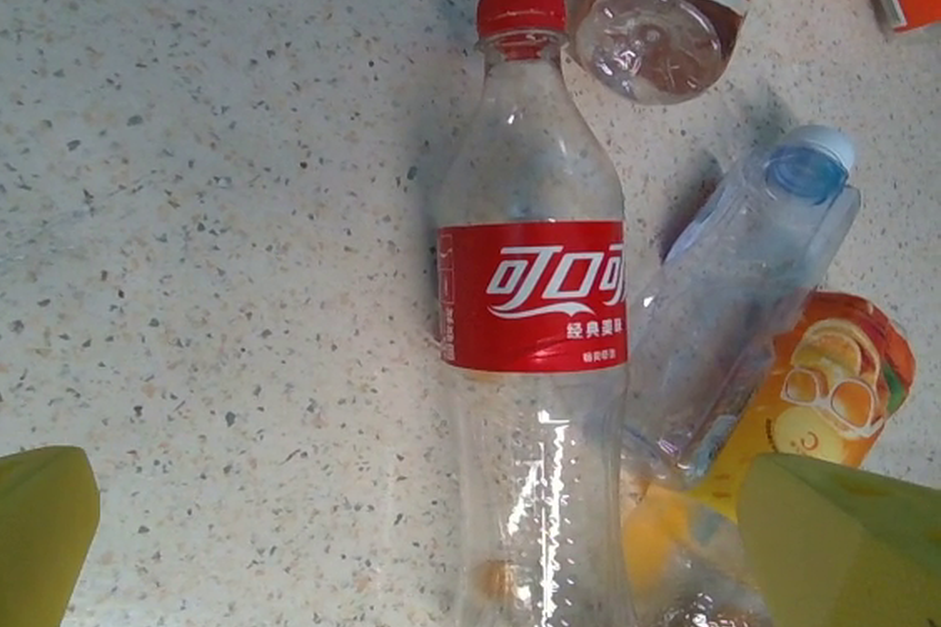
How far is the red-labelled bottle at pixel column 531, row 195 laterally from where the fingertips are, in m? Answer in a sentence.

To line the gripper up with the red-labelled bottle at pixel column 531, row 195, it needs to move 0.035 metres right.

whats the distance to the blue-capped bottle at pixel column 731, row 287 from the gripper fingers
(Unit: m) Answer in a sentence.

The blue-capped bottle at pixel column 731, row 287 is located 0.263 metres from the end effector's fingertips.

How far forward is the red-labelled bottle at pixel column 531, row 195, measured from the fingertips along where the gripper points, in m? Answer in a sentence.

In the pointing direction, the distance still to close between the jaws and the red-labelled bottle at pixel column 531, row 195 is 0.118 metres.

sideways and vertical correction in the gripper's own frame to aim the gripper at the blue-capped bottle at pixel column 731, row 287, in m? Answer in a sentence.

The alignment correction needed for the blue-capped bottle at pixel column 731, row 287 in the gripper's frame is 0.149 metres right and 0.084 metres down.

